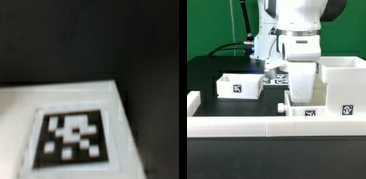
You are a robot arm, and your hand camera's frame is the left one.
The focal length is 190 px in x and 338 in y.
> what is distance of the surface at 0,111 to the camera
Around 0.070m
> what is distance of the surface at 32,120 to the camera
Around 0.065m
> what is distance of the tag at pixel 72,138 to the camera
Around 0.058m
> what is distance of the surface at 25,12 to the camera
Around 0.081m
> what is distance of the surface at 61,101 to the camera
Around 0.074m
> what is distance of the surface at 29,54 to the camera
Around 0.085m
